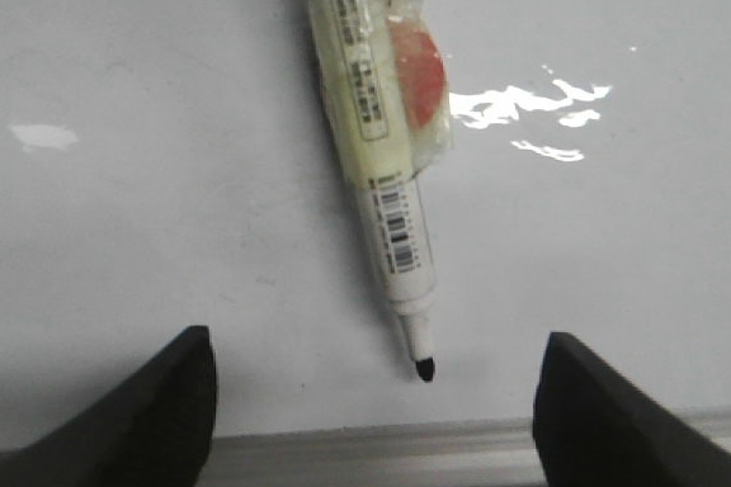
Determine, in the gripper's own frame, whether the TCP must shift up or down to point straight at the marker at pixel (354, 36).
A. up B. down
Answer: A. up
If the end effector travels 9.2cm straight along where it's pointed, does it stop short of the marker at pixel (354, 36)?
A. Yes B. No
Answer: B. No
